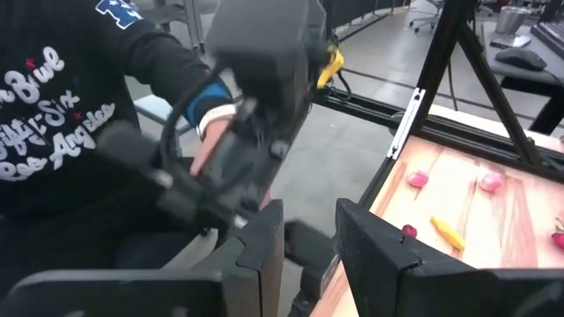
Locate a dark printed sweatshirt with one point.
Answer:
(61,97)

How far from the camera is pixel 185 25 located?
3.332 meters

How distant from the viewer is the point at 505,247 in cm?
41.6

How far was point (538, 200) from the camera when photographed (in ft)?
1.614

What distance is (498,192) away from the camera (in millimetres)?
505

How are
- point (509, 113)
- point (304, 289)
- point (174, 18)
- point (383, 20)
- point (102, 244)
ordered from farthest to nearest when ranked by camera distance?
point (383, 20)
point (174, 18)
point (102, 244)
point (509, 113)
point (304, 289)

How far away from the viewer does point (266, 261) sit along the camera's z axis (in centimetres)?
6.4

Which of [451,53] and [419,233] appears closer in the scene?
[419,233]

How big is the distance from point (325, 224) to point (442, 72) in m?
1.072

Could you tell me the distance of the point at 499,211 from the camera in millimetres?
470

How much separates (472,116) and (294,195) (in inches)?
42.18

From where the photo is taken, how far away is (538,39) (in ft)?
3.312

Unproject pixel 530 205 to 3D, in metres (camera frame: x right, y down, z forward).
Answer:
(0.423, 0.078, 0.482)

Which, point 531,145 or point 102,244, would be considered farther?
point 102,244

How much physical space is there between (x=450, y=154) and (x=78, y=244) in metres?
0.805

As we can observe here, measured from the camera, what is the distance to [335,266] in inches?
13.97

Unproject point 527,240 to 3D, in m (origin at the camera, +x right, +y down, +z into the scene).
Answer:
(0.370, 0.122, 0.426)

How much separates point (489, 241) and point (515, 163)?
227 millimetres
